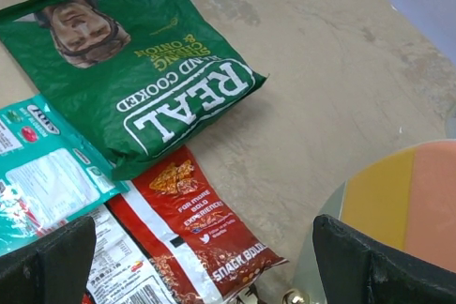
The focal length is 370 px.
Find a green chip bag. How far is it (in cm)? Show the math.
Position in the image: (117, 47)
Edge pixels: (54, 106), (189, 0)
Apparent size = √((189 − 54)² + (106 − 0)²) = 172 px
Real size ≈ 19.0 cm
Distance = focal length × real size ÷ apparent size = 370 × 19.0 ÷ 172 = 40.9 cm
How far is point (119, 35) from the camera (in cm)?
40.3
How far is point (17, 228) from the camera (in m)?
0.293
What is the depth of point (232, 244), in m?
0.318
